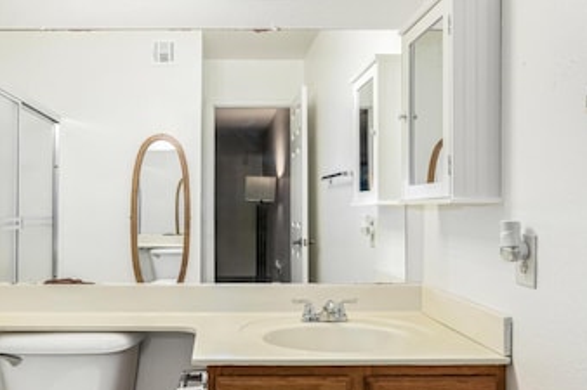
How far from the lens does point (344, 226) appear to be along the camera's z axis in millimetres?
2125

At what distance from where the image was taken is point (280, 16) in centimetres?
211

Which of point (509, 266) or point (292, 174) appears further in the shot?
point (292, 174)

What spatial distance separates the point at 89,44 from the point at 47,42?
16 centimetres

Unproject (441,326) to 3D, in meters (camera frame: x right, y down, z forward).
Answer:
(0.48, 0.44, 1.92)

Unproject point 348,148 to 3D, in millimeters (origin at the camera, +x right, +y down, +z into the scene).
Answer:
(195, -176, 2126)

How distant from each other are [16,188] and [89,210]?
31cm

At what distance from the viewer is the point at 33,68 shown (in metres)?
2.02

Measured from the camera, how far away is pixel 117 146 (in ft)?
6.83

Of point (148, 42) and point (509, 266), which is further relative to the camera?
point (148, 42)

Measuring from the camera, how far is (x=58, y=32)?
2.00 m

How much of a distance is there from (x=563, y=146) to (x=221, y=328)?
3.61ft

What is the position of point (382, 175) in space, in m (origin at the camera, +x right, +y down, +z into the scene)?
(0.31, -0.07, 2.07)

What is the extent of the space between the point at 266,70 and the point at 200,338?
3.53ft

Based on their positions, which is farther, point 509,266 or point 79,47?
point 79,47

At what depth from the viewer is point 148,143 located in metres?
2.10

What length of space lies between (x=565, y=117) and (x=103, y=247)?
1566mm

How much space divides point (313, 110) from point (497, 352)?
1067 mm

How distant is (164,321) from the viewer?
6.13 ft

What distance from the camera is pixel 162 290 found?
2.05 meters

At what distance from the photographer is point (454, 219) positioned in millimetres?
1857
